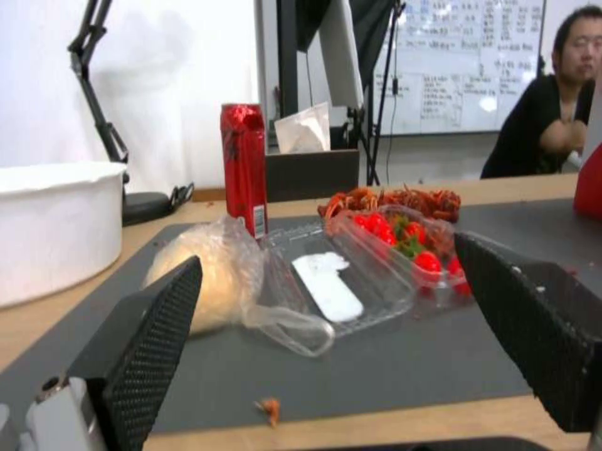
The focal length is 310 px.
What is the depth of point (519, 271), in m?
0.08
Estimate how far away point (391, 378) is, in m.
0.20
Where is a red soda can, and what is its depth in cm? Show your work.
Pixel: (241, 124)
Endpoints: (224, 171), (264, 170)
Size in pixels = √((264 - 224)² + (171 - 170)²) = 40 px
Physical size ≈ 5.2 cm
Distance = focal length · physical size / size in pixels = 310 · 5.2 / 40 = 40.3 cm
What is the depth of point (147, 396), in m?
0.08
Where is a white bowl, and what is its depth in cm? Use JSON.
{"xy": [59, 208], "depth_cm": 30.5}
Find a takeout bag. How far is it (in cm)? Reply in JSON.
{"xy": [588, 195], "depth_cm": 47.0}
